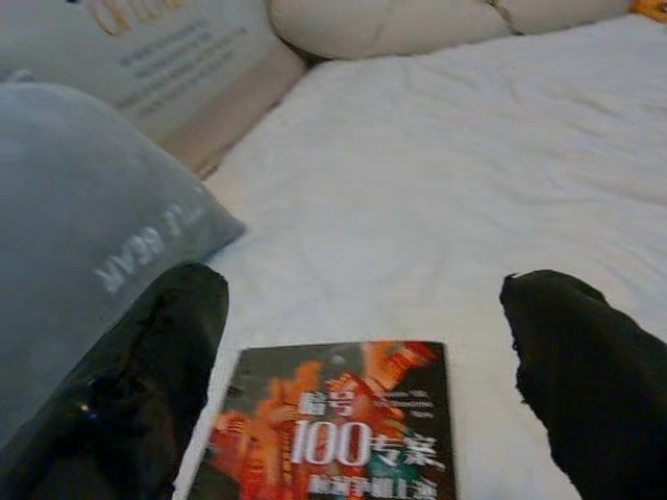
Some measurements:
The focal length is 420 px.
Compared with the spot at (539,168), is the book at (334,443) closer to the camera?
Yes
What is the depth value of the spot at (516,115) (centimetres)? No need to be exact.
The depth is 61 centimetres.
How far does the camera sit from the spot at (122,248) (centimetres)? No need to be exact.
That's 33 centimetres.
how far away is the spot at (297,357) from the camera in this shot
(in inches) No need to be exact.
I'd say 12 inches.
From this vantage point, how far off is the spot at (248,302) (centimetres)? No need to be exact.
About 39 centimetres from the camera.
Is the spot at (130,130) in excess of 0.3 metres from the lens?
Yes
